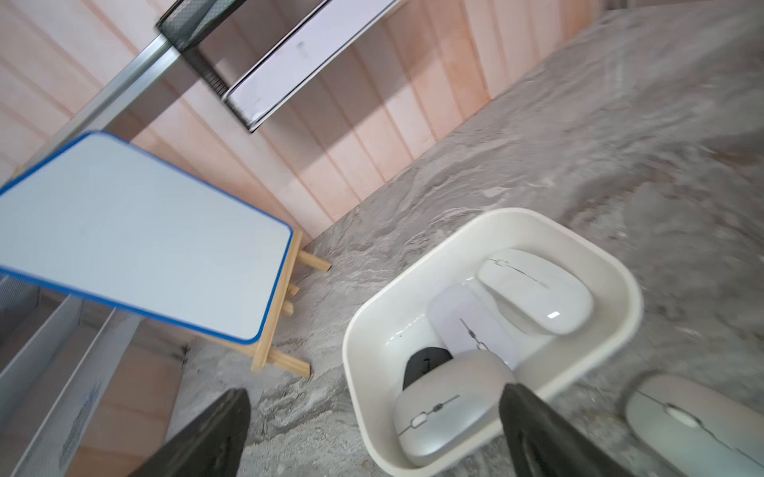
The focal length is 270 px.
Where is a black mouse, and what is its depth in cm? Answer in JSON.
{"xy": [428, 358], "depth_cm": 28.1}
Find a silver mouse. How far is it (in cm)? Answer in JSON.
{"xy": [447, 404], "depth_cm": 21.3}
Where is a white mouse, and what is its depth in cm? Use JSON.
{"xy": [545, 300], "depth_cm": 24.1}
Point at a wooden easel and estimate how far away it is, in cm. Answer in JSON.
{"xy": [264, 353], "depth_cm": 33.2}
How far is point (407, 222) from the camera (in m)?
0.455
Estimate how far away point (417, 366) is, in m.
0.277
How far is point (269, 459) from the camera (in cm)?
33.6
